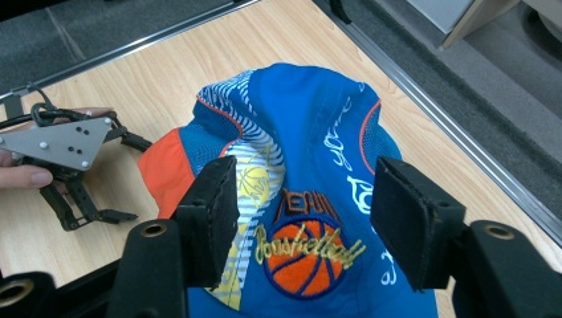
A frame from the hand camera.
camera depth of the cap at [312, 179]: 11 cm
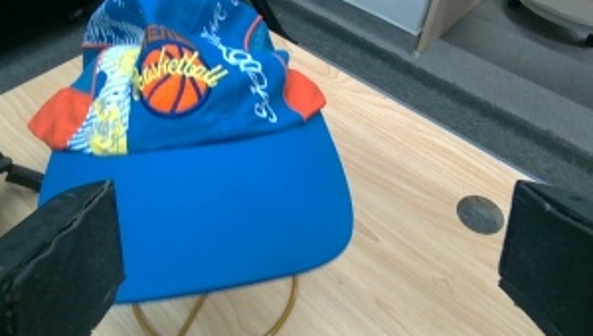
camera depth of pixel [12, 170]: 43 cm
